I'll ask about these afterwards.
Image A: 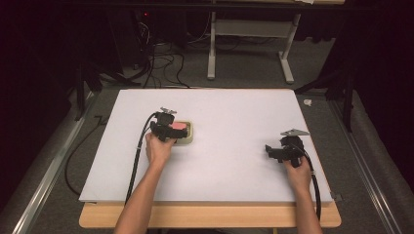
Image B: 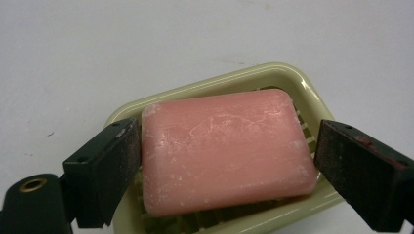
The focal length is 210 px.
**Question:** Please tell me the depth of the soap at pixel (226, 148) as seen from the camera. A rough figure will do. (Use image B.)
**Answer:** approx. 4in

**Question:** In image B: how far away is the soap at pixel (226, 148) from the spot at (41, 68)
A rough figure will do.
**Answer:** approx. 7in

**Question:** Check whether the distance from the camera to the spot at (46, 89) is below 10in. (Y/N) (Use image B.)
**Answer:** Y

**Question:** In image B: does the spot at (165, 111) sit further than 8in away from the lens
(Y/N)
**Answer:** N

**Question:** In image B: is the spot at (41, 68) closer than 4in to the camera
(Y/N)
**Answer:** N

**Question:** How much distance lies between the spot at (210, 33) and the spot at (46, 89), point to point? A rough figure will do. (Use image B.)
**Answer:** approx. 5in

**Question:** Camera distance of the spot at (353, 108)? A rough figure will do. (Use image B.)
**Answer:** approx. 6in

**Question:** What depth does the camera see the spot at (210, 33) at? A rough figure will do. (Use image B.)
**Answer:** approx. 7in

